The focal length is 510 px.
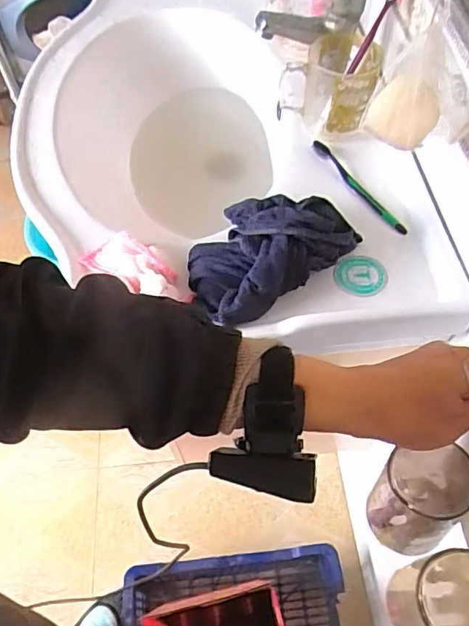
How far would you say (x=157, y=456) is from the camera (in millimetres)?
1280

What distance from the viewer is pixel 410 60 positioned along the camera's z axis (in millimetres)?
433

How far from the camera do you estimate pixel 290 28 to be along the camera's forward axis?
2.061ft

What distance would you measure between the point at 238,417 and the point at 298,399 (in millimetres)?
37

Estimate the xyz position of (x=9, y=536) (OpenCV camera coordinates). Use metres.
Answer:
(-0.532, 0.530, 1.176)

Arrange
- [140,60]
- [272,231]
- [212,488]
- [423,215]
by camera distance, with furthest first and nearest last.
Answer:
1. [212,488]
2. [140,60]
3. [423,215]
4. [272,231]

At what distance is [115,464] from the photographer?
1.283 m

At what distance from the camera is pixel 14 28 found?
138.0cm

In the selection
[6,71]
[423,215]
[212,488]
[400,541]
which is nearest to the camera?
[400,541]

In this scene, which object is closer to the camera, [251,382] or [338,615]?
[251,382]

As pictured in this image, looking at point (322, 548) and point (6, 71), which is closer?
point (322, 548)

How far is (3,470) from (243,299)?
101.2 cm

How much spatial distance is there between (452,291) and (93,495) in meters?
1.024

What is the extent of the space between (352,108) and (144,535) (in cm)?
101.7

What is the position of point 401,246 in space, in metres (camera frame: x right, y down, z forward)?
(0.186, -0.073, 0.572)

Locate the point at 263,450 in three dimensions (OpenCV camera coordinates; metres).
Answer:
(0.018, 0.088, 0.323)

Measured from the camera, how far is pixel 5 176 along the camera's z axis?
1.993m

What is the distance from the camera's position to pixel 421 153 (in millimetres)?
488

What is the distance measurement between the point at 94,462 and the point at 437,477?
1013 millimetres

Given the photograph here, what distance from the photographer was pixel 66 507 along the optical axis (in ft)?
3.979

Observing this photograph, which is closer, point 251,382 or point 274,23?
point 251,382

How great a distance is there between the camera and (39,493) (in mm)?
1221

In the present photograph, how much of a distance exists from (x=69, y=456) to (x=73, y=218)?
2.720ft
